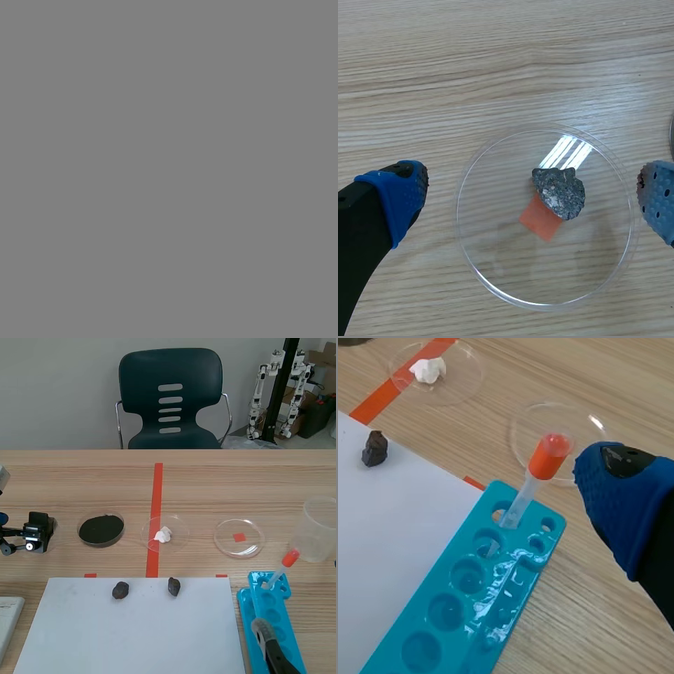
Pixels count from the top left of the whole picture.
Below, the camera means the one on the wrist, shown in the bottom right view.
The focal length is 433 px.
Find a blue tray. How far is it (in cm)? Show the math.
Position in the image: (446, 635)
Edges: (416, 591), (501, 650)
Size in the image = sqrt((501 - 416)**2 + (650 - 591)**2) = 103 px
Actual size ~ 5.1 cm
Depth = focal length * actual size / size in the image = 433 * 5.1 / 103 = 21.4 cm
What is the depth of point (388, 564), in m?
0.299
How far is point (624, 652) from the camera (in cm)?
28.0
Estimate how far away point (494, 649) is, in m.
0.211
